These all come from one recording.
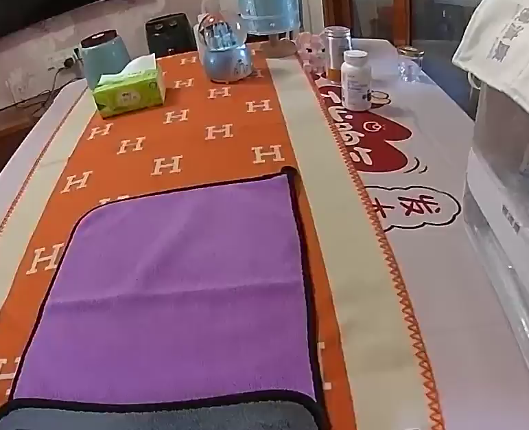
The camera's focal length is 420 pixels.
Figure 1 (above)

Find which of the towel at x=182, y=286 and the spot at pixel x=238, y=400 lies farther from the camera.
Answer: The towel at x=182, y=286
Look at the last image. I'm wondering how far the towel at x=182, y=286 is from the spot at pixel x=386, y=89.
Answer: 59.4 centimetres
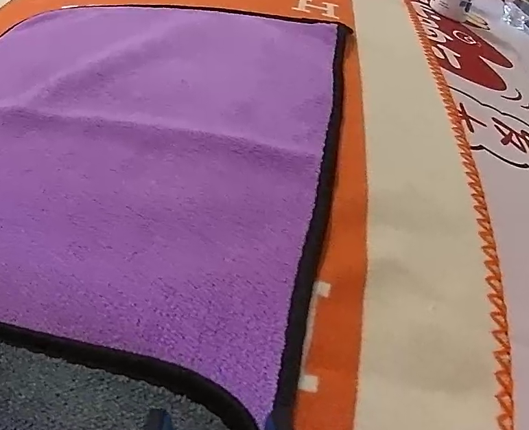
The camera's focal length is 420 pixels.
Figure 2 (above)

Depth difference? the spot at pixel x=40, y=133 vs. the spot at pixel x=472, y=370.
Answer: 5.6 centimetres
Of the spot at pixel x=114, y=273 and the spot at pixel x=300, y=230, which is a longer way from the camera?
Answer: The spot at pixel x=300, y=230
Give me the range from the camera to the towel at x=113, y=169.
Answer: 19.4 centimetres
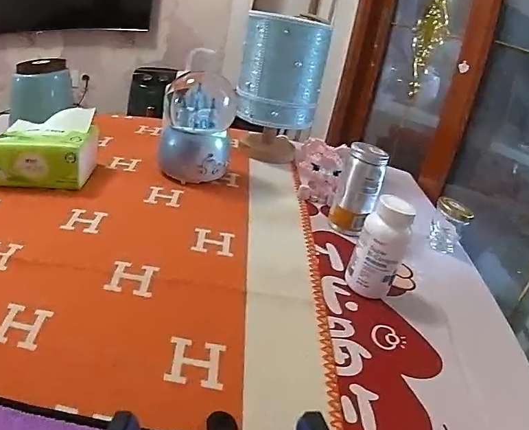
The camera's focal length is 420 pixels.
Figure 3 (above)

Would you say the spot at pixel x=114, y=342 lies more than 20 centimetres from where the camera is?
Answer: Yes
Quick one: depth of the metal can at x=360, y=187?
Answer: 52.4 centimetres
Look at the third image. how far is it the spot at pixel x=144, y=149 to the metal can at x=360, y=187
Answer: 35.6 centimetres
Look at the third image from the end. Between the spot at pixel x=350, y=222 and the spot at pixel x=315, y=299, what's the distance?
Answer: 12.4 centimetres
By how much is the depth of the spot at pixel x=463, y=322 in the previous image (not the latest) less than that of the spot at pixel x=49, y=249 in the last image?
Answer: 22.2 centimetres
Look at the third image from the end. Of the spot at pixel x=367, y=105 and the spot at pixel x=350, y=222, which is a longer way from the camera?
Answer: The spot at pixel x=367, y=105
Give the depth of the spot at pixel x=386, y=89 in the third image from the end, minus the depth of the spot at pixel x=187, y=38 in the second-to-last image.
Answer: 49.5 centimetres
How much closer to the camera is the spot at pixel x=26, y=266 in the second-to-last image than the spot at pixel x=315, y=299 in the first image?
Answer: 24.4 centimetres
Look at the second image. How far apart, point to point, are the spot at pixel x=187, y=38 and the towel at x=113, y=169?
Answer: 15.1 centimetres
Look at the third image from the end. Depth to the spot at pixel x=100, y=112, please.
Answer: 80.0 centimetres
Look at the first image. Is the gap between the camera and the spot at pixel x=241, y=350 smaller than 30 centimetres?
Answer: No
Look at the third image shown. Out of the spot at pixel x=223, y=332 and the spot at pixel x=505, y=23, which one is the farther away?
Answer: The spot at pixel x=505, y=23
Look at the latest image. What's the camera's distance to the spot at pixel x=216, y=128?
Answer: 57.3 centimetres
